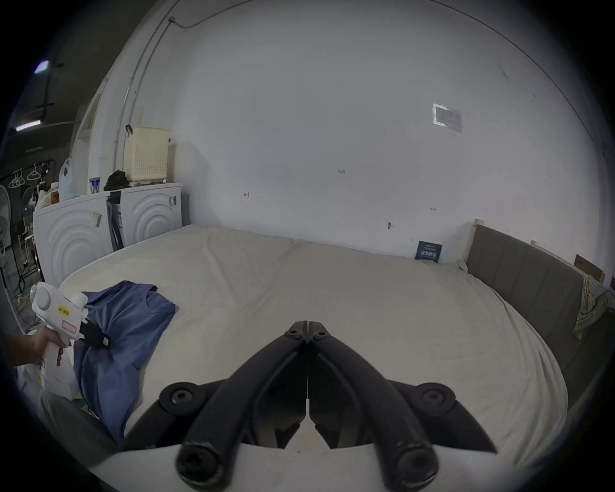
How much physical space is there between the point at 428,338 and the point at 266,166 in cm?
124.7

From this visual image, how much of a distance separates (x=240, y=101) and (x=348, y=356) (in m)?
1.576

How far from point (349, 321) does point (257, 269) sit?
40.7 centimetres

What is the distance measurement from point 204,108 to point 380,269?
5.933 ft

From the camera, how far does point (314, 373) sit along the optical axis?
0.273 ft

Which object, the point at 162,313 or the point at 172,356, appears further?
the point at 162,313

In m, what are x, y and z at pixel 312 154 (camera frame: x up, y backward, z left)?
(0.570, -1.044, -0.031)

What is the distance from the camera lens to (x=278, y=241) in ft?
3.517

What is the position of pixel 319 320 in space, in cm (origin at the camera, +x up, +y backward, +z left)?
(-19.8, -46.3, -3.3)

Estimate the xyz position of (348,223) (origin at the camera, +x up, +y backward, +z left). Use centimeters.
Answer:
(14.2, -110.9, -25.7)

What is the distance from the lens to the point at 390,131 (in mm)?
884

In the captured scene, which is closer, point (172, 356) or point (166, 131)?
point (172, 356)

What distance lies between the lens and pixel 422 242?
1021 mm

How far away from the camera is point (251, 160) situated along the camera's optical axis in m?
1.148

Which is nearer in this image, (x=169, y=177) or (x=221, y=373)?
(x=221, y=373)

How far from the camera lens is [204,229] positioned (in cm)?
114.3

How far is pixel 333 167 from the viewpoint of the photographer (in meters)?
1.038

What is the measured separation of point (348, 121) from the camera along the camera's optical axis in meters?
0.929

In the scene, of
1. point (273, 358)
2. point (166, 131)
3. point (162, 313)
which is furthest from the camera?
point (166, 131)

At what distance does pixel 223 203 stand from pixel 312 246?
2.582ft

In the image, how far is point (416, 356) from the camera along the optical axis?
337 millimetres

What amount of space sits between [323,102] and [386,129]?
0.428 m

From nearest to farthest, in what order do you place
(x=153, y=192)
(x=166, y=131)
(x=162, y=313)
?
(x=162, y=313)
(x=153, y=192)
(x=166, y=131)
